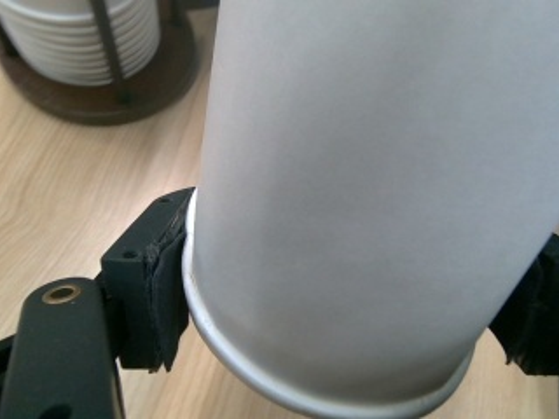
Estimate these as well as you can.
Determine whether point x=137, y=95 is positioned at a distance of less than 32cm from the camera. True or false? true
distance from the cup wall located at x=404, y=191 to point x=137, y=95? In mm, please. 198mm
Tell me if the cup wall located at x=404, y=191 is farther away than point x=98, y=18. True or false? false
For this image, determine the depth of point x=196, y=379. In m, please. 0.177m
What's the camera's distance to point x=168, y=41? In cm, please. 22.7cm
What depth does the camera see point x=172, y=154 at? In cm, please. 21.5cm
